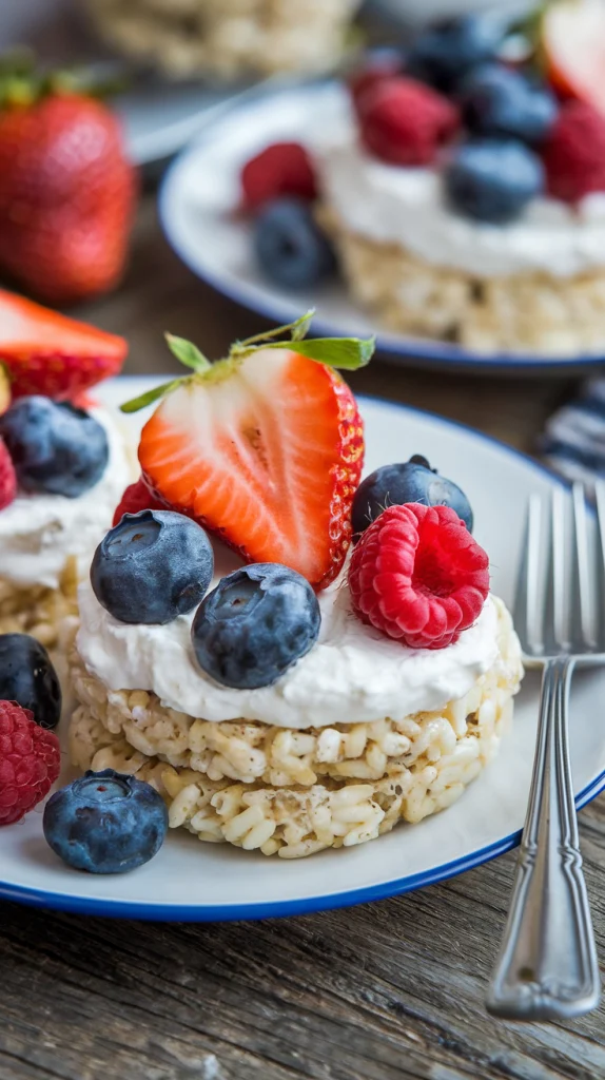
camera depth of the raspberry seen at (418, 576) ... 11 inches
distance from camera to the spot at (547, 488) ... 13 inches
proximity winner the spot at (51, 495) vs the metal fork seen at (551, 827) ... The metal fork seen at (551, 827)
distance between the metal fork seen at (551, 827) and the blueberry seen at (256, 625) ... 2 inches
